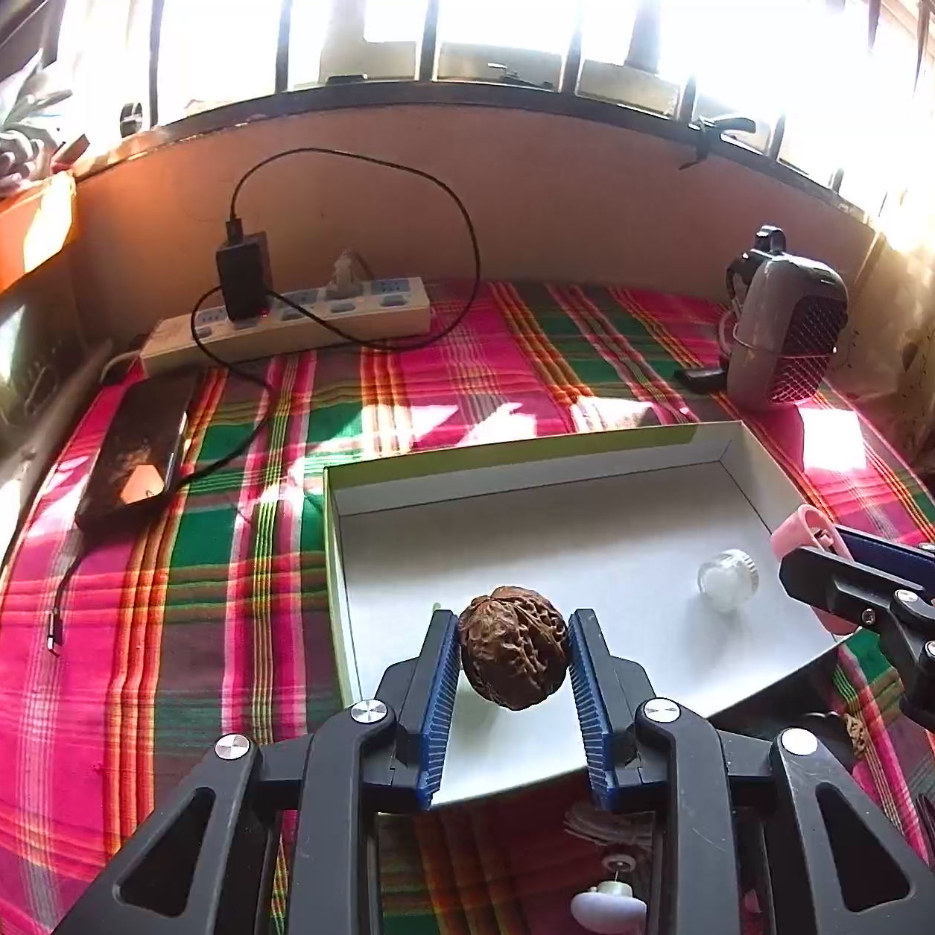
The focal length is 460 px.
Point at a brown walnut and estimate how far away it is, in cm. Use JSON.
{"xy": [513, 637], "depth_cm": 10.3}
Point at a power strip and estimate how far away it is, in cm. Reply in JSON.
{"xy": [393, 308], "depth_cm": 33.3}
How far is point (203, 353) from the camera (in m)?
0.292
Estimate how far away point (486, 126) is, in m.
0.325
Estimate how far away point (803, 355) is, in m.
0.291
